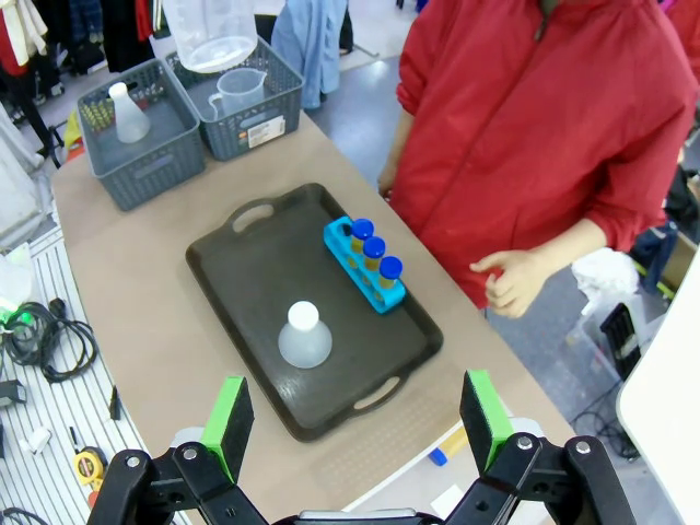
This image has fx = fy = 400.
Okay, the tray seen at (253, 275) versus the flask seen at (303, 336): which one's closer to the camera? The flask
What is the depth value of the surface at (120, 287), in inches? About 25.2 inches
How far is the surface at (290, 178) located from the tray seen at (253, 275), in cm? About 22.1 centimeters
